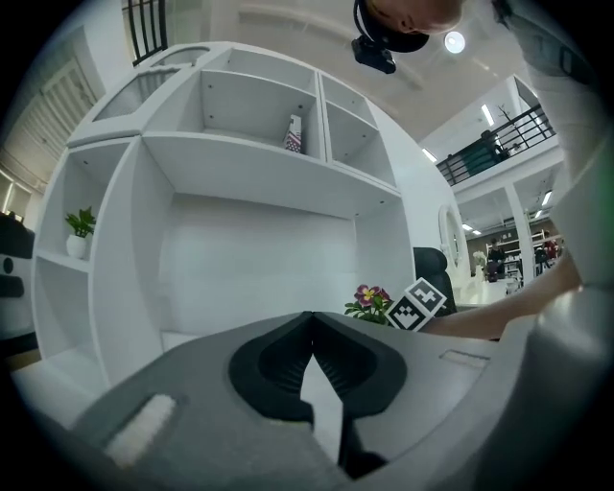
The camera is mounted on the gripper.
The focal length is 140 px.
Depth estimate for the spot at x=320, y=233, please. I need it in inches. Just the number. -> 22.1
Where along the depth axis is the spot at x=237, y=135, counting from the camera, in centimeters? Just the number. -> 46.9
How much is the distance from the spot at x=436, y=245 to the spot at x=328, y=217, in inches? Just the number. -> 39.7
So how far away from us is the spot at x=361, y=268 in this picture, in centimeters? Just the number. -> 56.5
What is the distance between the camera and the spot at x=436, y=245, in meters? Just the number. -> 0.934
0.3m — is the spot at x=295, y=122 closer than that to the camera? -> No.
